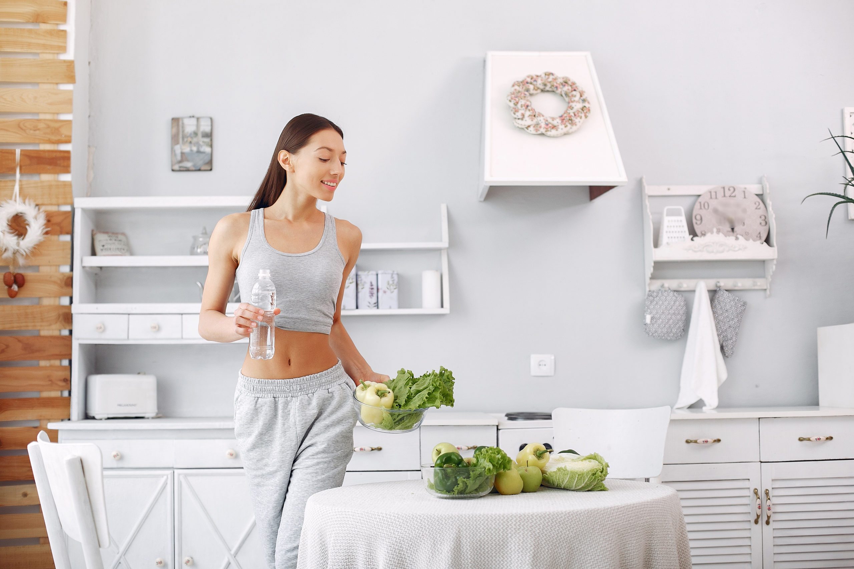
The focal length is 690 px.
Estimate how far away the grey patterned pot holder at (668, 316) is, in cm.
324.0
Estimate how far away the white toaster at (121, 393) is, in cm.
302.7
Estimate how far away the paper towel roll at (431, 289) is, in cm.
319.1
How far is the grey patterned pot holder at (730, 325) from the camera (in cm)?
324.8
